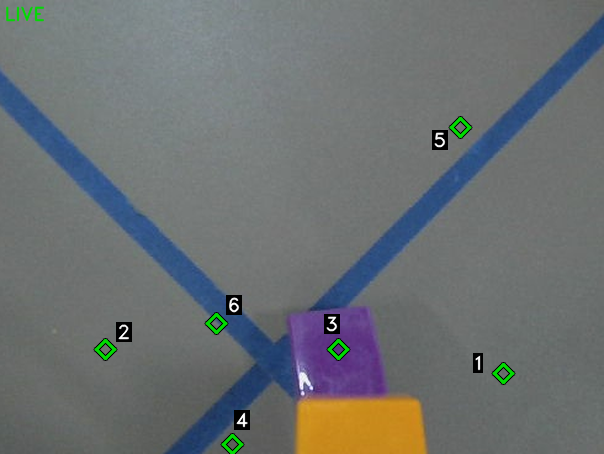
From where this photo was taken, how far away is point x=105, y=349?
Maybe 219mm.

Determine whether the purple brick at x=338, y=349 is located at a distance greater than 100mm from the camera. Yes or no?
Yes

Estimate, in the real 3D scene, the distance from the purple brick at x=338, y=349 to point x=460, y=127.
roughly 113mm

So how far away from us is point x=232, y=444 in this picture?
About 215mm.

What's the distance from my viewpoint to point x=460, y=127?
247mm.

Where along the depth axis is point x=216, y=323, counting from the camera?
That's 224mm.

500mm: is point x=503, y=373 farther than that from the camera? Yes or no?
No

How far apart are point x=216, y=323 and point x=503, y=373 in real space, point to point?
approx 117mm

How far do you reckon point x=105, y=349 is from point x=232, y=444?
Just about 61mm.

